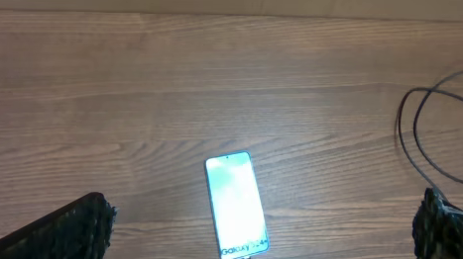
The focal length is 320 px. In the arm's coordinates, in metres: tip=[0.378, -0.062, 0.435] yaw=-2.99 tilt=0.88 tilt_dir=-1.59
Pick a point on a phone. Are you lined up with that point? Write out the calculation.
Phone: pixel (237, 206)
Where the gripper would land, going straight down: (207, 229)
Offset right in the image ~ 0.044 m
Offset up in the image ~ 0.036 m
Image right, in the arm's axes = (cos(yaw), sin(yaw)) = (cos(-2.99), sin(-2.99)) = (-0.989, -0.151)
Image up, in the arm's axes = (-sin(yaw), cos(yaw)) = (0.151, -0.989)
Move = offset right * image right + offset up * image up = 0.044 * (-0.989, -0.151) + 0.036 * (0.151, -0.989) = (-0.038, -0.042) m
Target = tip + move = (0.378, -0.062) + (-0.038, -0.042) = (0.340, -0.104) m
Distance to move = sqrt((-0.038)**2 + (-0.042)**2) = 0.057 m
Lined up (within 0.02 m)? 0.057 >= 0.02, so no
